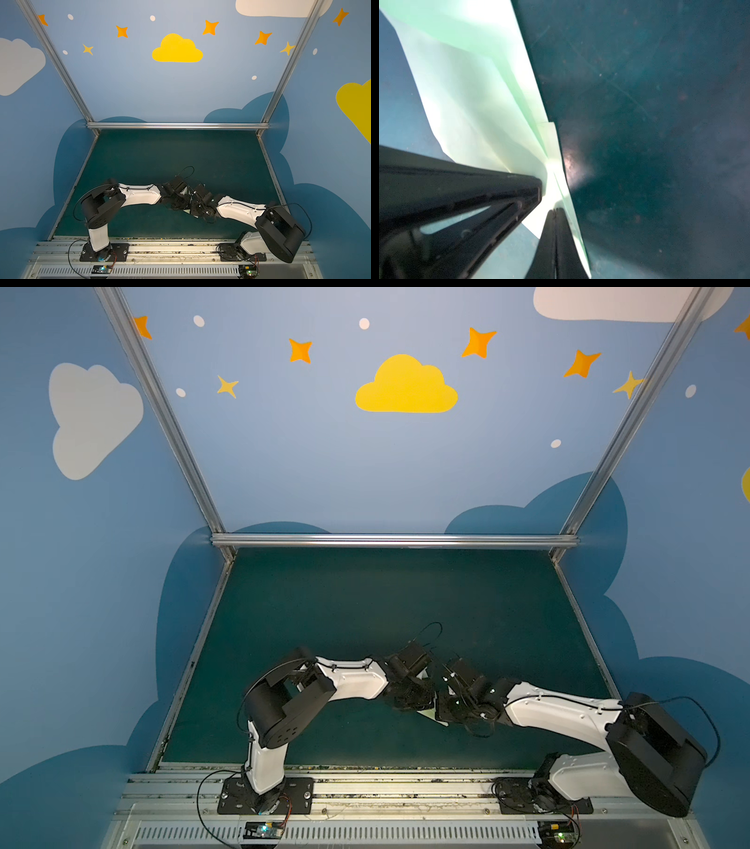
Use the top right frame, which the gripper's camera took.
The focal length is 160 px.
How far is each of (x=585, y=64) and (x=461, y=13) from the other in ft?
0.244

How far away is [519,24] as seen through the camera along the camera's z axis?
0.073 metres

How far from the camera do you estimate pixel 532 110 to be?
8.3 cm

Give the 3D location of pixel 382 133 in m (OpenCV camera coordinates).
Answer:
(-0.179, -0.005, 0.139)

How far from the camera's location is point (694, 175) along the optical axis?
0.071 metres

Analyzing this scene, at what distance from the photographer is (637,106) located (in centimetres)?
6.9

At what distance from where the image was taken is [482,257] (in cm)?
7.4

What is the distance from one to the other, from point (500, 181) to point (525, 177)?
0.051 ft

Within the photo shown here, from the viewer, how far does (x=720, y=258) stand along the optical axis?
0.254 feet

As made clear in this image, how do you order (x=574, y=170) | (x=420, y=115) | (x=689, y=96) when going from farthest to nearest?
(x=420, y=115)
(x=574, y=170)
(x=689, y=96)

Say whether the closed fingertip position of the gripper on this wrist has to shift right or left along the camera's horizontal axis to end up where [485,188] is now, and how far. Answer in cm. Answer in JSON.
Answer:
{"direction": "left", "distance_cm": 2.6}

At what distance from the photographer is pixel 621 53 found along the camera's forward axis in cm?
6.5

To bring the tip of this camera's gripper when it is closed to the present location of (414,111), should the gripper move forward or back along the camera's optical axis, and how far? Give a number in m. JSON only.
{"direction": "forward", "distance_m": 0.019}

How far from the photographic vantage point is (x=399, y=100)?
0.118m

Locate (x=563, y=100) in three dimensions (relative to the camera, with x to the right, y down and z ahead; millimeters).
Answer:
(-1, -19, 78)

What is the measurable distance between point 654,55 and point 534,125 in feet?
0.199

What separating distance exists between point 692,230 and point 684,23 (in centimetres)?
8.1

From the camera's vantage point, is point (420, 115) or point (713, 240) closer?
point (713, 240)

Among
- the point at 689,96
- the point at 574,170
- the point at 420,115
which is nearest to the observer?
the point at 689,96

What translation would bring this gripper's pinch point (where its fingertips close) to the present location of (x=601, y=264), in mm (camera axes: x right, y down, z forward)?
(30, 24, 2)

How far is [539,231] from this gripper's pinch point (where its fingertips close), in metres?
0.019

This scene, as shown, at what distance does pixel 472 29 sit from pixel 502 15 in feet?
0.066

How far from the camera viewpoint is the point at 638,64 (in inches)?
2.55

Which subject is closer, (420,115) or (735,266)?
(735,266)

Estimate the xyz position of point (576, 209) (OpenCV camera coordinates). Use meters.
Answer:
(0.007, 0.038, 0.093)

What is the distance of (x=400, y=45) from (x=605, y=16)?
5.60 inches

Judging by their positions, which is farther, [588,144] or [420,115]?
[420,115]
